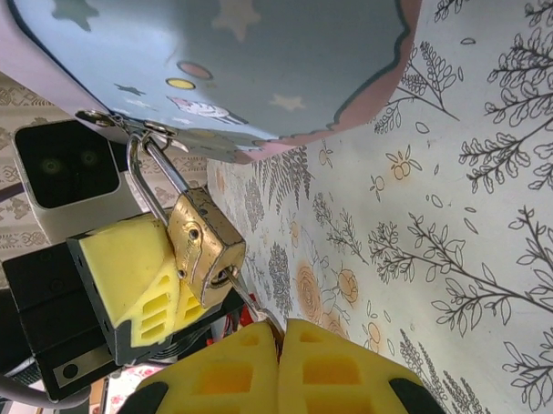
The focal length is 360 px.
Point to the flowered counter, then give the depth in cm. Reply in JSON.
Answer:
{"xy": [453, 213], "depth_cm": 10.3}

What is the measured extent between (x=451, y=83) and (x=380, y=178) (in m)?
0.046

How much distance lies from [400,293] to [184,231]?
0.081 m

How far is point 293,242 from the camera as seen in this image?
0.790 feet

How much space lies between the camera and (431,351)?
11.8 centimetres

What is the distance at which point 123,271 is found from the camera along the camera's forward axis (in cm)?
12.1

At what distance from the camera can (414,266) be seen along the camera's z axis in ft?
0.402

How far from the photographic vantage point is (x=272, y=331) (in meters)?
0.083

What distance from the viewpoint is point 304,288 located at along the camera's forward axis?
230 millimetres

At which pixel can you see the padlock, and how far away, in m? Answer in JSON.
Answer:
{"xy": [202, 245], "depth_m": 0.104}

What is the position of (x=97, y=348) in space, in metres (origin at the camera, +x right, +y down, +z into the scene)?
(-0.086, 0.068, 0.169)

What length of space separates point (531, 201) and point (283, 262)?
0.656 ft

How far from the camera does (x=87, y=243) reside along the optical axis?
126mm

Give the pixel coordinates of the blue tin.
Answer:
(252,58)

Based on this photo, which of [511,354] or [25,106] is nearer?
[511,354]

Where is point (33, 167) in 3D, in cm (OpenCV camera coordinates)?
(-11.8, -1.9, 16.9)

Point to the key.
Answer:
[252, 304]

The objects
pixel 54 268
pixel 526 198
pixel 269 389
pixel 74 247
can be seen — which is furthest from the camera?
pixel 54 268

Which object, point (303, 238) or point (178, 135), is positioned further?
point (303, 238)

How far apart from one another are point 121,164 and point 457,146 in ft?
0.545

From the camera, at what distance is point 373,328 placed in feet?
0.501
